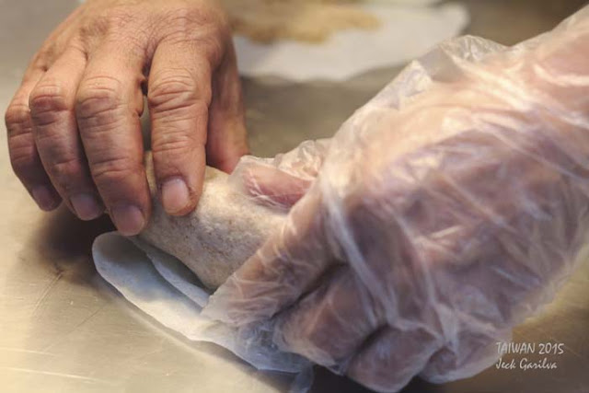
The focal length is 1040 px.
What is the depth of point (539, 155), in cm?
38.3
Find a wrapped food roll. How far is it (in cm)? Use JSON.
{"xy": [211, 227], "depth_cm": 44.5}
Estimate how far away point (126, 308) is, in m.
0.464
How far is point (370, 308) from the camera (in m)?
0.389
